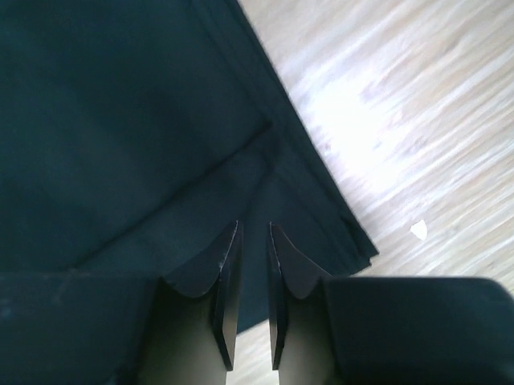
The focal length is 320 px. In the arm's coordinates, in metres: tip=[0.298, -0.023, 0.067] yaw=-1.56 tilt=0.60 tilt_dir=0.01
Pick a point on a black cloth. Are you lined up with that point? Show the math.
Black cloth: pixel (150, 124)
Going straight down, the gripper lands at: (253, 194)
Gap right in the picture ≈ -0.065 m
Gap up in the picture ≈ 0.045 m
Picture right, in the arm's axes = (cos(yaw), sin(yaw)) = (cos(-1.56), sin(-1.56)) = (0.011, -1.000)
Picture up, in the arm's axes = (-sin(yaw), cos(yaw)) = (1.000, 0.011)
Move = gap right × picture right + gap up × picture up = -0.065 × (0.011, -1.000) + 0.045 × (1.000, 0.011) = (0.044, 0.065) m
New position = tip + move = (0.298, -0.023) + (0.044, 0.065) = (0.342, 0.042) m
Distance to move = √(0.044² + 0.065²) = 0.078 m
Lined up (within 0.02 m)? 0.078 ≥ 0.02, so no
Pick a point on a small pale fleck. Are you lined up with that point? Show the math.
Small pale fleck: pixel (418, 228)
Going straight down, the gripper lands at: (253, 194)
Gap right in the picture ≈ 0.116 m
Gap up in the picture ≈ -0.026 m
Picture right, in the arm's axes = (cos(yaw), sin(yaw)) = (cos(-1.56), sin(-1.56)) = (0.011, -1.000)
Picture up, in the arm's axes = (-sin(yaw), cos(yaw)) = (1.000, 0.011)
Move = gap right × picture right + gap up × picture up = 0.116 × (0.011, -1.000) + (-0.026) × (1.000, 0.011) = (-0.025, -0.116) m
New position = tip + move = (0.298, -0.023) + (-0.025, -0.116) = (0.273, -0.139) m
Distance to move = √((-0.025)² + (-0.116)²) = 0.119 m
Lined up (within 0.02 m)? 0.119 ≥ 0.02, so no
